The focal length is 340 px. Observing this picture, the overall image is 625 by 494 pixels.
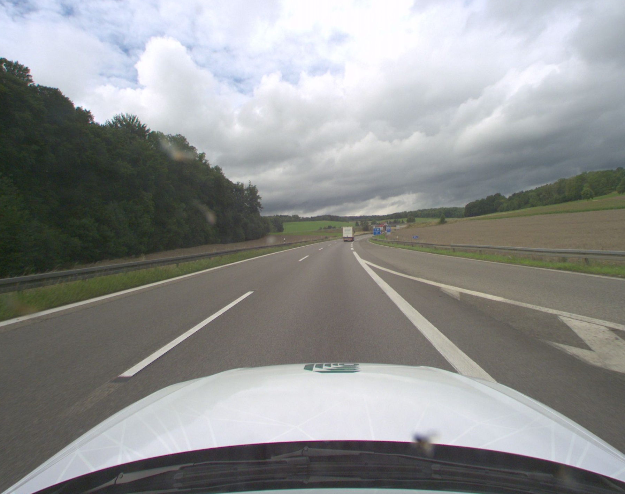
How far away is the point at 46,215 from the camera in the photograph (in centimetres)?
5476

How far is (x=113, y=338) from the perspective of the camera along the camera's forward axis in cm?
537

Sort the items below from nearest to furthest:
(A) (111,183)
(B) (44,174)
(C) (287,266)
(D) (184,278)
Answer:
1. (D) (184,278)
2. (C) (287,266)
3. (B) (44,174)
4. (A) (111,183)

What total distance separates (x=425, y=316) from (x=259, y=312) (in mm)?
3273

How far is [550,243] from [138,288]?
3951 cm

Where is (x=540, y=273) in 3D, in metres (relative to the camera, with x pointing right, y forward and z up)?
(8.27, 11.89, -0.95)

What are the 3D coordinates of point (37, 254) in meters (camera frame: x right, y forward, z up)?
(-38.57, 49.54, -1.01)

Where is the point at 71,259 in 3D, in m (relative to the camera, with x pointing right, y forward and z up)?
(-41.19, 60.20, -2.02)

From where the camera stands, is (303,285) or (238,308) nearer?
(238,308)

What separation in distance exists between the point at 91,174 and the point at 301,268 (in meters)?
61.9

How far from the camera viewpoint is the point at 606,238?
31806 mm

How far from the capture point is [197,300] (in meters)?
8.54

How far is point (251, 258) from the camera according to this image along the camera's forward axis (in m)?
24.9

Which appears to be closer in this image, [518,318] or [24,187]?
[518,318]

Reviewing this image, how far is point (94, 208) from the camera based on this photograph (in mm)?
62506

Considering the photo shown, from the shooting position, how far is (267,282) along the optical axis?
11.6m

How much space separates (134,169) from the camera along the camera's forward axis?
2957 inches

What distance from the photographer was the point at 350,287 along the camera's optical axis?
1015 centimetres

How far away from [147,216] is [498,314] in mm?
77735

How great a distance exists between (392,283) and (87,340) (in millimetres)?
7939

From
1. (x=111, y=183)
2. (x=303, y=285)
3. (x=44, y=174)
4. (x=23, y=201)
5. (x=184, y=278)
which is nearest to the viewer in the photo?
(x=303, y=285)

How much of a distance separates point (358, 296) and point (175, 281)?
7.38 meters
